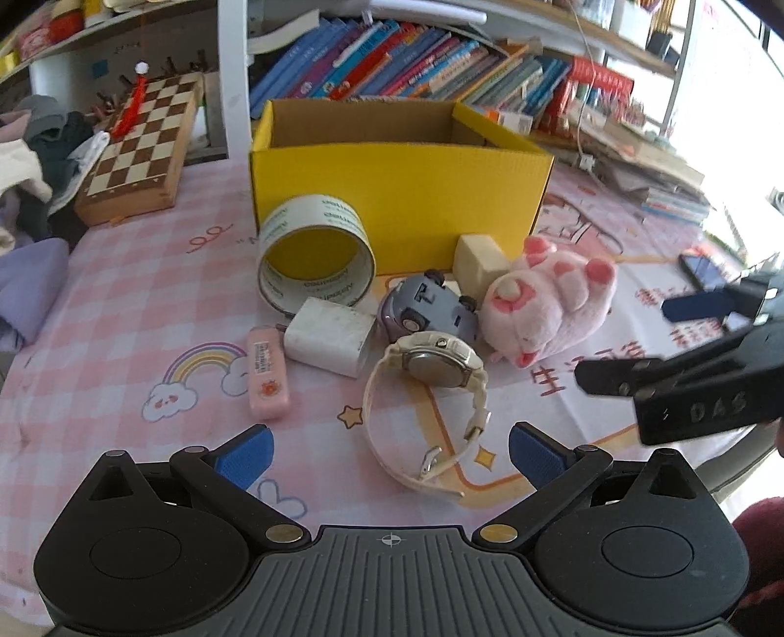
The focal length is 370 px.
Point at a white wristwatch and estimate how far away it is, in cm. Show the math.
Location: (436, 359)
Edges: (400, 482), (449, 334)
Apparent span = √((449 - 400)² + (482 - 334)²) = 156 px
Real span ≈ 8.5 cm
Depth = focal length · real span / apparent span = 370 · 8.5 / 156 = 20.2 cm
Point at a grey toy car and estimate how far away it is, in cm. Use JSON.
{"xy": [417, 304], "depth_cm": 21.7}
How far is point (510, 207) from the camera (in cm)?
28.6
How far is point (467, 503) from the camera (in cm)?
18.4
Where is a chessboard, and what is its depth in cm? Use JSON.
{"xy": [134, 178], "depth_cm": 33.6}
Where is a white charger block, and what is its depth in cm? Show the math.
Location: (328, 334)
Edges: (290, 324), (369, 348)
Apparent span = √((369 - 290)² + (348 - 324)²) = 83 px
Real span ≈ 5.3 cm
Depth = focal length · real span / apparent span = 370 · 5.3 / 83 = 23.6 cm
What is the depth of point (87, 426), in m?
0.18
